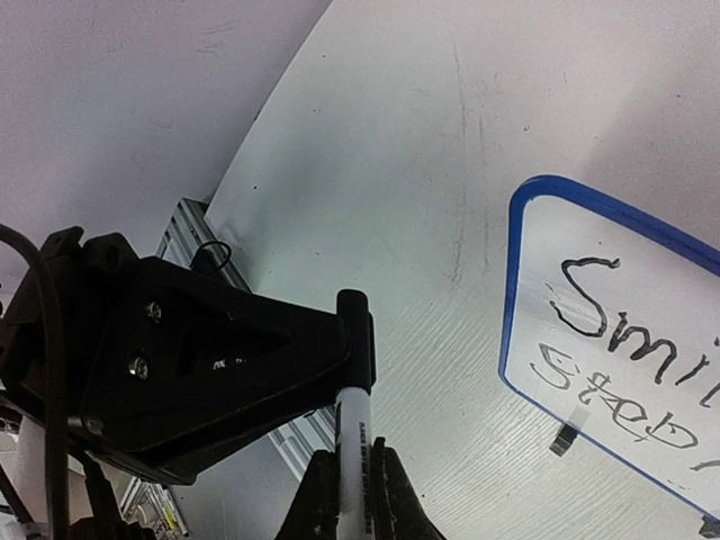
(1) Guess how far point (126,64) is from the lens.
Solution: 36.6 centimeters.
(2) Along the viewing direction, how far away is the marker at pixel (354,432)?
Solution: 9.4 centimeters.
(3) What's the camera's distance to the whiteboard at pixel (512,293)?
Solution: 17.7 centimeters.
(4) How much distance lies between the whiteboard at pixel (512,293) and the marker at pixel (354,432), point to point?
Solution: 11.7 centimeters.
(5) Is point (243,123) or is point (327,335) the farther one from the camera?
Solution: Point (243,123).
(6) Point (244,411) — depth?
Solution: 11.2 centimeters.
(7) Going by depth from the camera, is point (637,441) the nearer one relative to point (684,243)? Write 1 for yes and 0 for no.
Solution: 0
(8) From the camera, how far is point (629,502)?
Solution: 21.6 centimeters.
